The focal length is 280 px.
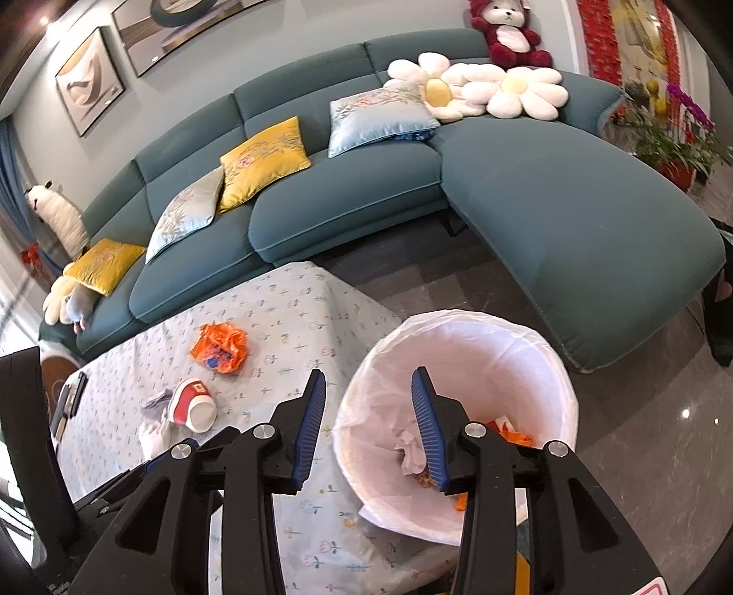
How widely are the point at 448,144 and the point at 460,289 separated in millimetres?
519

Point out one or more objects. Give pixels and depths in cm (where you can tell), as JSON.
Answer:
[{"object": "dark remote", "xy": [73, 393]}, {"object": "white-lined trash bin", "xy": [517, 361], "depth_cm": 31.2}, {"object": "orange wrapper", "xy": [515, 434]}]

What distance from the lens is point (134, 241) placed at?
124.1 cm

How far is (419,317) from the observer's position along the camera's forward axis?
13.20 inches

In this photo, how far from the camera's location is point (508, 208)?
1.830ft

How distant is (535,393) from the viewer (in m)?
0.30

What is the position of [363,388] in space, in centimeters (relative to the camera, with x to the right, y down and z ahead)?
(-0.5, 8.9, 30.5)

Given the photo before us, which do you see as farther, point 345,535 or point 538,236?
point 538,236

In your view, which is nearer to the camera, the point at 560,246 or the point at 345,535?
the point at 345,535

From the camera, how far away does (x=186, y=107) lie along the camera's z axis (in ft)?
3.48

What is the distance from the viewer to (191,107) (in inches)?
42.20

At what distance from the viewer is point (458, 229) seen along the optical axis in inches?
44.19

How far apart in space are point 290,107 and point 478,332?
1391 millimetres

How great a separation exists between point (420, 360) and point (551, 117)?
1194 millimetres

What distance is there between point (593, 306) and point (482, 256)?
2.225ft

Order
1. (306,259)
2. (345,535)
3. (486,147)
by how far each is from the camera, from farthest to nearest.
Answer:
(306,259)
(486,147)
(345,535)

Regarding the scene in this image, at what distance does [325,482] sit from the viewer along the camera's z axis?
26.5 cm

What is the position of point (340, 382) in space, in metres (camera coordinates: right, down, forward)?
(-0.037, 0.098, 0.361)
